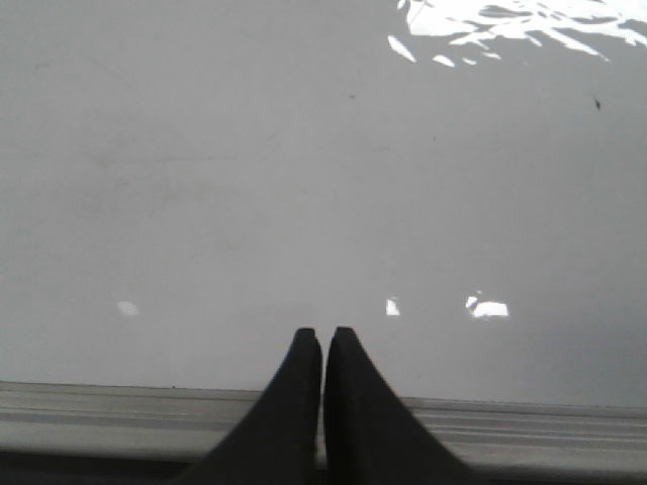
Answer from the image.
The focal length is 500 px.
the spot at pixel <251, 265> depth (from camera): 19 centimeters
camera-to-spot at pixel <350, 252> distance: 19 centimeters
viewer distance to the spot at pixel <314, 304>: 19 centimeters
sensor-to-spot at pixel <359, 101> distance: 20 centimeters
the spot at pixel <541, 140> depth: 20 centimeters
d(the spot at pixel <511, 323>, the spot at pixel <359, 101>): 10 centimeters
